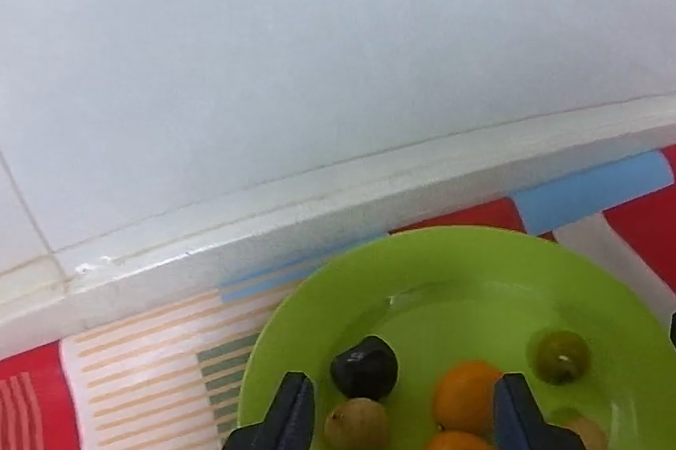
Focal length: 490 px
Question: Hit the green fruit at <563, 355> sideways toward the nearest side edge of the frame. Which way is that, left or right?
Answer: Right.

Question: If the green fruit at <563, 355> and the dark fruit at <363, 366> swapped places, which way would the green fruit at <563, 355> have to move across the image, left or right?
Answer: Left.

